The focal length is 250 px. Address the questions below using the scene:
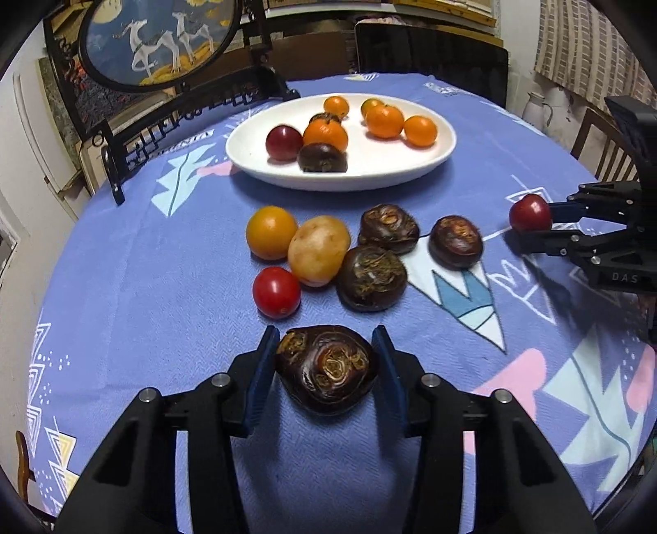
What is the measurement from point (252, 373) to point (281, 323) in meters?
0.065

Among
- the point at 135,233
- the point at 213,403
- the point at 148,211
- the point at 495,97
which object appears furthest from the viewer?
the point at 495,97

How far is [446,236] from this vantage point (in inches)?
6.01

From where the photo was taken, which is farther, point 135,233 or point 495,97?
point 495,97

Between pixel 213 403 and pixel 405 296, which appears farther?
pixel 405 296

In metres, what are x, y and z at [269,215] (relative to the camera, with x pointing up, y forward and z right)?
(0.036, 0.161, -0.037)

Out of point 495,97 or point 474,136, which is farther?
point 495,97

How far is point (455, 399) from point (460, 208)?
0.586 ft

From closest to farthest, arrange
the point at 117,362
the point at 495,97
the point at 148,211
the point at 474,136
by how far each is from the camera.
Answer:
the point at 117,362 → the point at 148,211 → the point at 474,136 → the point at 495,97

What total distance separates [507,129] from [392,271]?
39.6cm

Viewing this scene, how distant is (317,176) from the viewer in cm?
17.2

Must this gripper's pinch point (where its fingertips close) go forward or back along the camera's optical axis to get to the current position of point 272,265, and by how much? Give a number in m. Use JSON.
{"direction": "forward", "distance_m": 0.045}

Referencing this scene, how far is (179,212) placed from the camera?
0.761ft

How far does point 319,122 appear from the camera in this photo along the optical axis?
211 mm

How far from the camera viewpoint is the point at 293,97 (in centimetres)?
41.3

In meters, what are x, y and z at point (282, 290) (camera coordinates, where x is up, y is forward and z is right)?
(-0.011, 0.137, -0.023)

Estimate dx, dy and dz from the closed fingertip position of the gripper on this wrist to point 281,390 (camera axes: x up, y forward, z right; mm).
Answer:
(-30, -7, -23)

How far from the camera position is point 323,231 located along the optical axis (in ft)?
0.461

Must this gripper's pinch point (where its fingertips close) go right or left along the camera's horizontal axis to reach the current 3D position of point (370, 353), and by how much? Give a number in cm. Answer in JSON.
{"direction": "right", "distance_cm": 2.0}

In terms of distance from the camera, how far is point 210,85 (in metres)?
0.340

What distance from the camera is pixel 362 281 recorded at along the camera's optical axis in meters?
0.137

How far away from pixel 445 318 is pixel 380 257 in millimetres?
55

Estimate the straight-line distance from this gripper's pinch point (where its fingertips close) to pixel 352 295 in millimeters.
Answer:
27

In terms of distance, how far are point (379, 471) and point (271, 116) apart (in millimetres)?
388

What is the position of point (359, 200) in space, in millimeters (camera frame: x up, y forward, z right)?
(59, 208, 29)

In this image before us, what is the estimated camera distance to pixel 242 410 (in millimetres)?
66

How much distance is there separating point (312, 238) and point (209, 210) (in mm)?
143
